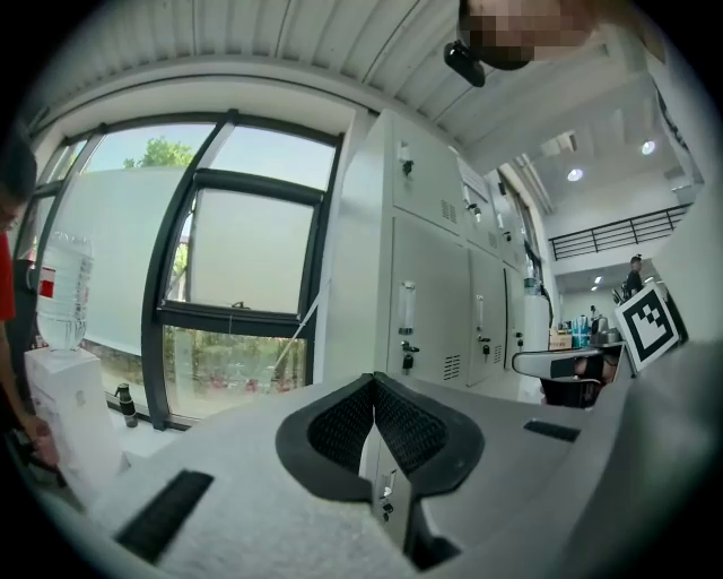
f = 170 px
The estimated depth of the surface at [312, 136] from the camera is 41.1 inches.
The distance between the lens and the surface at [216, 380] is 27.0 inches.
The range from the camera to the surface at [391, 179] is 14.6 inches.
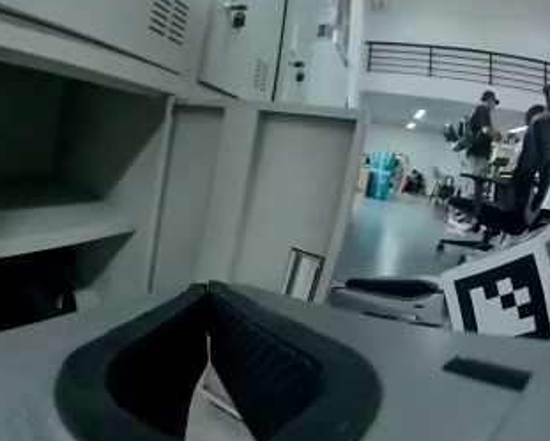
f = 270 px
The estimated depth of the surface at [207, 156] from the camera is 13.3 inches.
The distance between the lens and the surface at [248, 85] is 18.8 inches.
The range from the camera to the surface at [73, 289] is 18.2 inches.
